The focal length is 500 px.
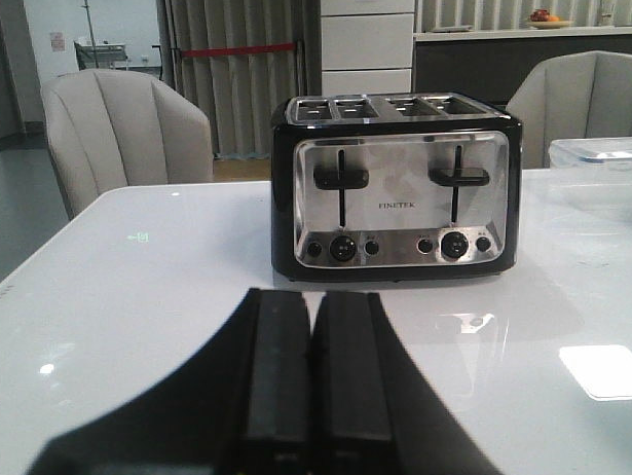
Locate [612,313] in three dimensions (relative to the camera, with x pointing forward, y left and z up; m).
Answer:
(0.484, -0.280, -0.071)

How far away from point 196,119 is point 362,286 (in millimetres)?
1174

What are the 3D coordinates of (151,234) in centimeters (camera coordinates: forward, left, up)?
(70.0, 22.8, 0.4)

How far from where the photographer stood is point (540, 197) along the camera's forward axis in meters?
0.80

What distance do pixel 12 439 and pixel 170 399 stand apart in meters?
0.36

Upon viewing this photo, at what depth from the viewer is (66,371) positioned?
0.43 metres

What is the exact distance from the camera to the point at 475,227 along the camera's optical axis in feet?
1.72

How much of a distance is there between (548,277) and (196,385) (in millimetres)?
549

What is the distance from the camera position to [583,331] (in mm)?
457

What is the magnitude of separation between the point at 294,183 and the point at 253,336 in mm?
403

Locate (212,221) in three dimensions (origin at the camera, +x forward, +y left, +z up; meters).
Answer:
(0.743, 0.153, 0.024)

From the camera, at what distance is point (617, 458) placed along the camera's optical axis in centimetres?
32.9

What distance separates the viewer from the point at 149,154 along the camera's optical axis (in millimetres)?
1577

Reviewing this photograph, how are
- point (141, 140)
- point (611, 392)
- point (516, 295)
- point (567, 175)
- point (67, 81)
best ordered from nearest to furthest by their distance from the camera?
1. point (611, 392)
2. point (516, 295)
3. point (567, 175)
4. point (67, 81)
5. point (141, 140)

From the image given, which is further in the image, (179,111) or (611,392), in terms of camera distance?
(179,111)

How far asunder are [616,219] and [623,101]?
3.475ft

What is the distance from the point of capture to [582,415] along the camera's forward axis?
1.194 feet

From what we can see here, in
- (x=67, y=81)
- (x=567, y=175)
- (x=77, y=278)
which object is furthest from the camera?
(x=67, y=81)

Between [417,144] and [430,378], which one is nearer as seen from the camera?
[430,378]

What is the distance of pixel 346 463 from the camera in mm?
72

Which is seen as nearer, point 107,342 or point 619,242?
point 107,342

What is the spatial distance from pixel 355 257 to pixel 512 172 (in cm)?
17.7

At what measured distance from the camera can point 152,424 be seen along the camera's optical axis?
0.07 metres
